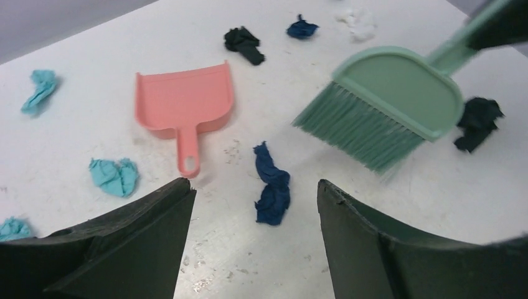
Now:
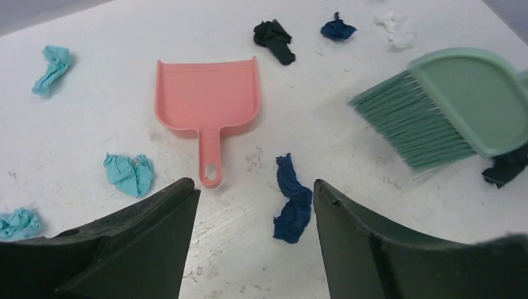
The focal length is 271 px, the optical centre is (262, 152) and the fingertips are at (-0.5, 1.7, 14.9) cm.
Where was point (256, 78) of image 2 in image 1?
[229, 79]
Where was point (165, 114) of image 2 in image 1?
[145, 119]
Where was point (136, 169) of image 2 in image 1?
[120, 171]
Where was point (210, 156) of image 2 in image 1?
[188, 150]
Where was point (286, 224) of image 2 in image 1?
[267, 207]
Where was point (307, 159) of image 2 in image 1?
[283, 146]
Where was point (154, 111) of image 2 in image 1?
[135, 116]
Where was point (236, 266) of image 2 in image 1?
[222, 254]
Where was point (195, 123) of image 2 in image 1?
[173, 123]
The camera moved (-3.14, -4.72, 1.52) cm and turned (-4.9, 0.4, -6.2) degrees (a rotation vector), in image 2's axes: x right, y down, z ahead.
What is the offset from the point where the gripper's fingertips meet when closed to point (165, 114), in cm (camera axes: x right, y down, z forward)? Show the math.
Same point in image 1: (145, 119)
Lens distortion: small
Corrected for the turn = (145, 119) rotated by (4.9, -0.4, 6.2) degrees = (146, 82)
Disparity in y = 82 - 114 = -32 px
Pixels from centre = 82 - 152 = -70 px
Depth = (focal length * move down - pixels from centre * move ahead) / disparity = (271 * (-4.72) - (-70) * 1.52) / (-32) = (-1279.12 - (-106.4)) / (-32) = -1172.72 / (-32) = 36.6 cm
Right of the camera = (x - centre x) * depth / focal length = (165 - 262) * 36.6 / 271 = -13.1 cm
Down from the camera = (y - centre y) * depth / focal length = (114 - 152) * 36.6 / 271 = -5.1 cm
Offset = (right, down, depth) - fingertips = (-13.1, -5.1, 36.6) - (-0.5, 1.7, 14.9) = (-12.6, -6.8, 21.7) cm
If I closed now, would that point be between the fingertips? no
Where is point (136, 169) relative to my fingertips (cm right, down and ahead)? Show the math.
Same point in image 1: (120, 171)
Lens distortion: small
Corrected for the turn = (120, 171) rotated by (4.9, -0.4, 6.2) degrees = (118, 132)
Disparity in y = 132 - 169 = -37 px
Pixels from centre = 132 - 152 = -20 px
Depth = (focal length * move down - pixels from centre * move ahead) / disparity = (271 * (-4.72) - (-20) * 1.52) / (-37) = (-1279.12 - (-30.4)) / (-37) = -1248.72 / (-37) = 33.7 cm
Right of the camera ≈ -15.9 cm
Down from the camera ≈ 2.1 cm
Offset = (right, down, depth) - fingertips = (-15.9, 2.1, 33.7) - (-0.5, 1.7, 14.9) = (-15.4, 0.4, 18.8) cm
If I closed now, would that point be between the fingertips? no
